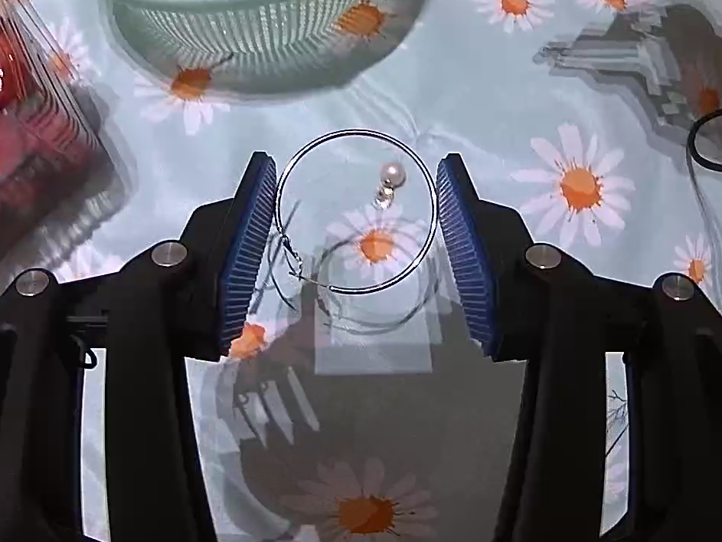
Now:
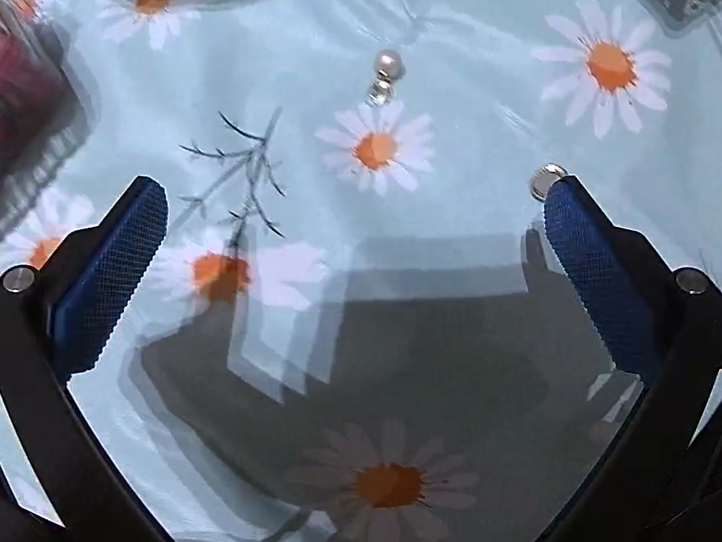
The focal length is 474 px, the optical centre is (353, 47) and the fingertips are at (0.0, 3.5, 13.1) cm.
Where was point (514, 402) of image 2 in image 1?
[472, 451]
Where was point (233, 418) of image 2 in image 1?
[244, 451]
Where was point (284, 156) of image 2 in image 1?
[299, 243]
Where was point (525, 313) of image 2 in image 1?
[487, 381]
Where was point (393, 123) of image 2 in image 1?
[393, 225]
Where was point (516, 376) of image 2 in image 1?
[477, 429]
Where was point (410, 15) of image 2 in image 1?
[415, 131]
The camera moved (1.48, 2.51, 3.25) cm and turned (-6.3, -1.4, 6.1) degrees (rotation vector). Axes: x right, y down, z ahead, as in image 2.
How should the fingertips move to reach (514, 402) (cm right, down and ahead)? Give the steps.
Same point in image 1: (472, 451)
Lens distortion: too large to triangulate
Depth by eye ≈ 11.3 cm
Right of the camera ≈ 5.1 cm
Down from the camera ≈ 11.3 cm
Offset = (right, down, depth) − fingertips = (5.1, 11.3, 11.3) − (0.0, 3.5, 13.1) = (5.1, 7.8, -1.8) cm
Between the fingers? no
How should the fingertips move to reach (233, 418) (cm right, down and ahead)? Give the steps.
Same point in image 1: (244, 451)
Lens distortion: too large to triangulate
Depth by eye ≈ 11.4 cm
Right of the camera ≈ -3.9 cm
Down from the camera ≈ 12.0 cm
Offset = (right, down, depth) − fingertips = (-3.9, 12.0, 11.4) − (0.0, 3.5, 13.1) = (-3.9, 8.5, -1.7) cm
Between the fingers? no
